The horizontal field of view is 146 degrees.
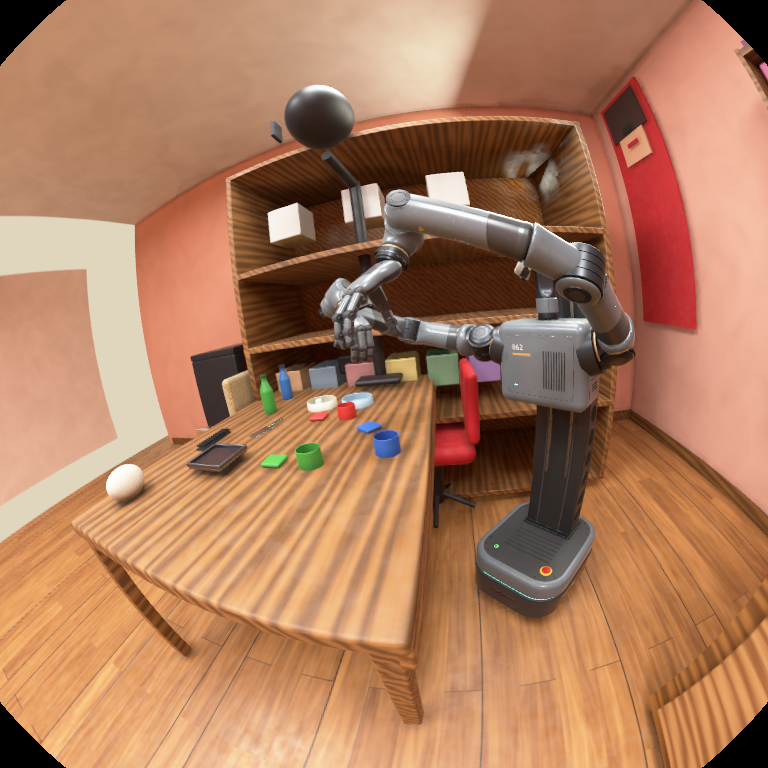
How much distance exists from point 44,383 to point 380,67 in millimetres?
5541

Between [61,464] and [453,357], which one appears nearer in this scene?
[453,357]

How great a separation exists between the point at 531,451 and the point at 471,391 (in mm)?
1059

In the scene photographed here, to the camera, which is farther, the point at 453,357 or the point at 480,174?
the point at 480,174

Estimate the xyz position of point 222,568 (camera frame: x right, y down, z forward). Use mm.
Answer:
(-314, 358, 448)

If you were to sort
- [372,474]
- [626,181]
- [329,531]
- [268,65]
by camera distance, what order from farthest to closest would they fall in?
[626,181], [268,65], [372,474], [329,531]

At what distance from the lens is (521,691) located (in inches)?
21.23

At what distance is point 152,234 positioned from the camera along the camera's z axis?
2.573 metres

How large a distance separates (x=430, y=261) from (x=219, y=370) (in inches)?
71.65

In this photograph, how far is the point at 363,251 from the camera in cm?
145.9

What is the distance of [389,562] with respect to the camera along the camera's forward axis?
459 mm

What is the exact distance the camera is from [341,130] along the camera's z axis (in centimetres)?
107.4

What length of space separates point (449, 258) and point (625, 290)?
1.665m

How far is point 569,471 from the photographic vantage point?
90.9 centimetres

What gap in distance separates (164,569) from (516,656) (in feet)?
3.727

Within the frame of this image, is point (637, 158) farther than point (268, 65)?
Yes

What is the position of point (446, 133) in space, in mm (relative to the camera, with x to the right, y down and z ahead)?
(352, -1410, 1254)

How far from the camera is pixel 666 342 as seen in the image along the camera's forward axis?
5.224 ft

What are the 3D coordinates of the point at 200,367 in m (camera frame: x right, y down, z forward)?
(-1.503, -0.135, 2.146)

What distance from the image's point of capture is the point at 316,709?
567 mm

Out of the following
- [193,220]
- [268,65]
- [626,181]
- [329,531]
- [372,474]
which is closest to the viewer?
[329,531]

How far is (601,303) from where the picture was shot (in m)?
0.427

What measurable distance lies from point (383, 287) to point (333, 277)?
0.408 meters
